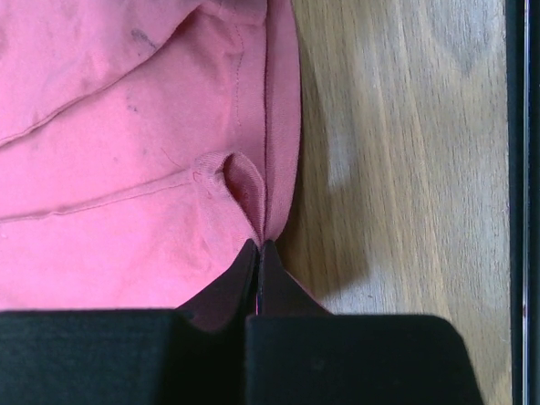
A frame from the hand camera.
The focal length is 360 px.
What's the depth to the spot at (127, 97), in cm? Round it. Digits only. 21
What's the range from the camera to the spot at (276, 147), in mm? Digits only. 172
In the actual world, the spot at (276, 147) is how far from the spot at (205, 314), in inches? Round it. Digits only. 4
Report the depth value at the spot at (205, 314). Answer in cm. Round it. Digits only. 8
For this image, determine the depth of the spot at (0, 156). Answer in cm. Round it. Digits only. 26
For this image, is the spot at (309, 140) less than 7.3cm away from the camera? No
